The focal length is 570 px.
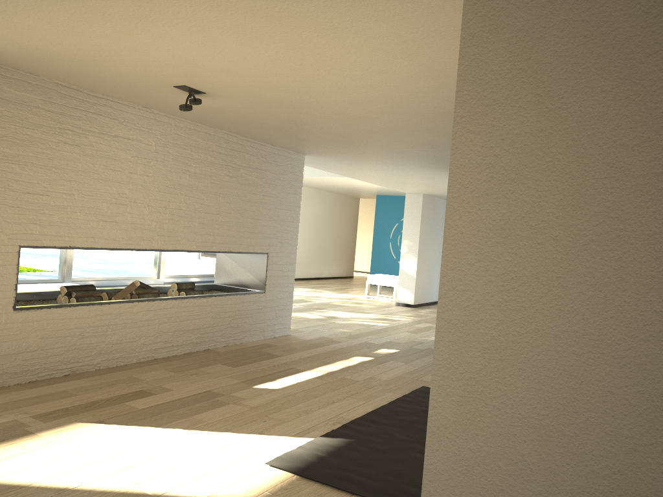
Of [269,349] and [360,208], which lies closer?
[269,349]

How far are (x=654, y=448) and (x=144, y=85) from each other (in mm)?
3328

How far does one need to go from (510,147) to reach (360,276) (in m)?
15.5

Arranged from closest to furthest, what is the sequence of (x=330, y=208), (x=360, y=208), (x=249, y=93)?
(x=249, y=93) < (x=330, y=208) < (x=360, y=208)

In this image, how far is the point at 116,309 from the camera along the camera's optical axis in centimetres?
423

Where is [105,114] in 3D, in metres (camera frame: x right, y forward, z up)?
(-1.59, 4.03, 0.89)

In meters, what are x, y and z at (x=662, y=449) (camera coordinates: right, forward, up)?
(0.77, 1.33, -0.48)

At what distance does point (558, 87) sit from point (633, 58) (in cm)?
18

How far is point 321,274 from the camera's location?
46.9 feet

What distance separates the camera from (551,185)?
1.48 metres

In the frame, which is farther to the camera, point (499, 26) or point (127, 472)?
point (127, 472)

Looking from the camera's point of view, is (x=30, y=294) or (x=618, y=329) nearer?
(x=618, y=329)

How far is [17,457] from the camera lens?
2.57 m

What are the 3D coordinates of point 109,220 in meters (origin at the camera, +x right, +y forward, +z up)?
(-1.60, 4.13, 0.14)

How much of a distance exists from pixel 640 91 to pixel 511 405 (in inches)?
33.3

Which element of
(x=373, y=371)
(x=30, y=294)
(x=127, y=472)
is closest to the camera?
(x=127, y=472)

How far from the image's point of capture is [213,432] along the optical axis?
3077 mm

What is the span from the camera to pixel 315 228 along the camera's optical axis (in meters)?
13.9

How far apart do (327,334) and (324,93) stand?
3569 millimetres

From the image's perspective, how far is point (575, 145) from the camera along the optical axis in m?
1.45

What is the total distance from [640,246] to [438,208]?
918 centimetres

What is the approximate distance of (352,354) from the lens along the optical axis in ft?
17.8

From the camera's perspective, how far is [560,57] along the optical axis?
1476mm
